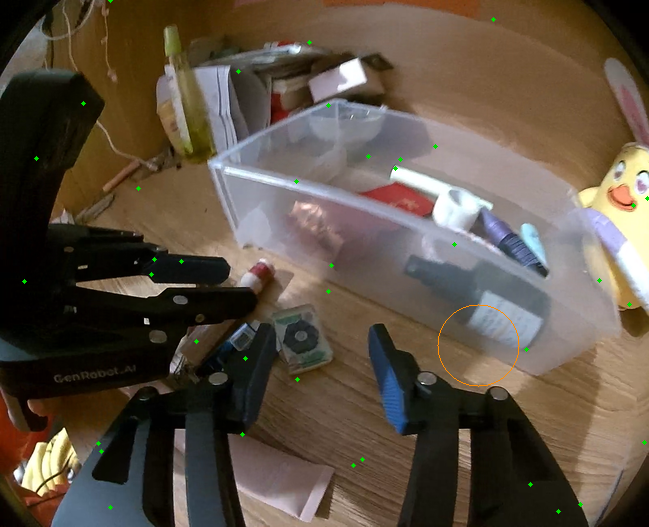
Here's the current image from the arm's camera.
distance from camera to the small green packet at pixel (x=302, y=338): 13.1 cm.
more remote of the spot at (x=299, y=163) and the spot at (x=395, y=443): The spot at (x=299, y=163).
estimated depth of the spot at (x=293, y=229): 14.6 cm.
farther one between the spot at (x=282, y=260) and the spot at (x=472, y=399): The spot at (x=282, y=260).
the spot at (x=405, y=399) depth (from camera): 6.7 cm.
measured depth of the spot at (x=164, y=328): 8.1 cm.
